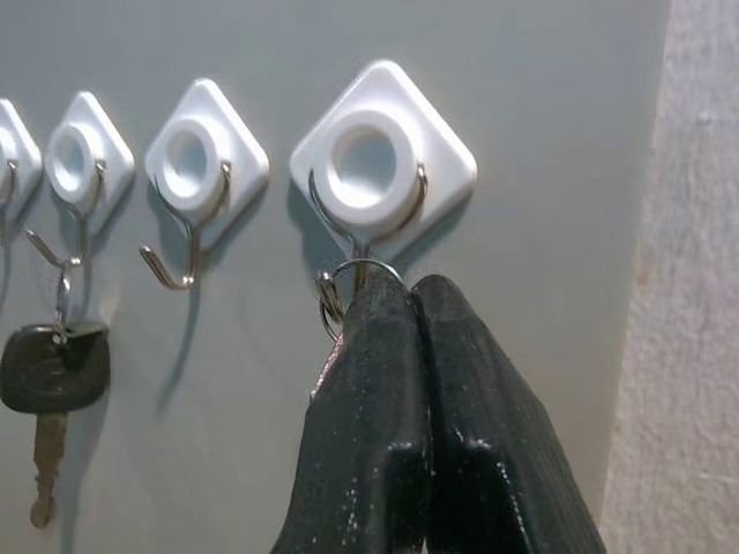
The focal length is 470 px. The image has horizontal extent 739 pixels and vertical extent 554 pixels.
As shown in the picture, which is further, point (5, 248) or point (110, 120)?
point (5, 248)

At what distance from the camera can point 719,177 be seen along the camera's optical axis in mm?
90

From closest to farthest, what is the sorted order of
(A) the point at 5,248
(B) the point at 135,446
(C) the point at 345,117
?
1. (C) the point at 345,117
2. (B) the point at 135,446
3. (A) the point at 5,248

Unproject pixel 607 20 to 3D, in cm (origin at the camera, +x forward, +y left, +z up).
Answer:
(9.3, -4.8, 5.0)

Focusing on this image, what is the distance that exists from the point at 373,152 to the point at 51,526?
0.234m

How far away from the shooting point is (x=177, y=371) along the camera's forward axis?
0.547 feet

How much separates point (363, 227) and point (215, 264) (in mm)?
58

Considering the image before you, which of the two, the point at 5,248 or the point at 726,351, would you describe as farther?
the point at 5,248

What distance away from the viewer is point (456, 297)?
96mm

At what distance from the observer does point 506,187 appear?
106 mm

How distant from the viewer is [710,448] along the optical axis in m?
0.097

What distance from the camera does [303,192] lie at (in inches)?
5.17

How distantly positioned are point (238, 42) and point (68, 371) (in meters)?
0.134

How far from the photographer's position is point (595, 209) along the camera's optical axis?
0.099m

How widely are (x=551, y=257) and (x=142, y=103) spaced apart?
140 mm

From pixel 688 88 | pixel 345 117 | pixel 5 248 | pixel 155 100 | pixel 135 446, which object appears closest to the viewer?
pixel 688 88

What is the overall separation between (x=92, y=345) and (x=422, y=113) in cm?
15.0

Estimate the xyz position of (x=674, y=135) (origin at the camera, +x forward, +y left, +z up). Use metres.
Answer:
(0.092, -0.060, 0.027)

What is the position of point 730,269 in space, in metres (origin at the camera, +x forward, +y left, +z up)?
(0.091, -0.071, 0.001)

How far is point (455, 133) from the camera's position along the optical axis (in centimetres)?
11.1

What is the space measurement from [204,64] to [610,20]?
0.367ft

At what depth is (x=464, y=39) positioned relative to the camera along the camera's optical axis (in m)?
0.106

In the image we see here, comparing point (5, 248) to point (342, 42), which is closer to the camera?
point (342, 42)
